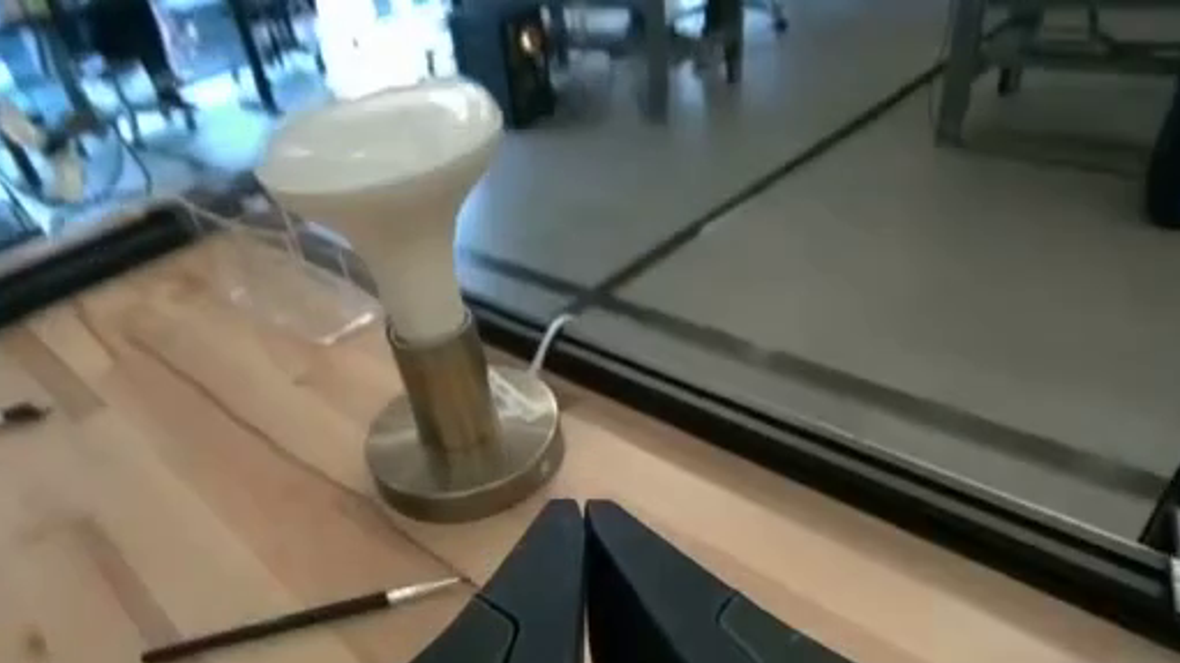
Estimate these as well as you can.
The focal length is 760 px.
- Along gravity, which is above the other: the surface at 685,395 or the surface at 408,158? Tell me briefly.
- It's the surface at 408,158.
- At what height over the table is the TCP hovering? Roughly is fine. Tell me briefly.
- The tips are 162 mm up.
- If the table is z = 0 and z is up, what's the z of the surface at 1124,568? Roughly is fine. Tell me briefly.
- Its height is 16 mm.
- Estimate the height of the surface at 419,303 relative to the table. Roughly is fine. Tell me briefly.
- Its height is 98 mm.
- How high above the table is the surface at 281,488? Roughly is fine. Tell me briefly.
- It's 0 mm up.
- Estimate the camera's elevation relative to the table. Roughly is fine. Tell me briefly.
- The camera is at 243 mm.
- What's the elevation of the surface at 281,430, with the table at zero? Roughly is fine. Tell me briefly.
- It's 0 mm up.
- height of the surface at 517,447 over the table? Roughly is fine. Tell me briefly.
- Its height is 17 mm.
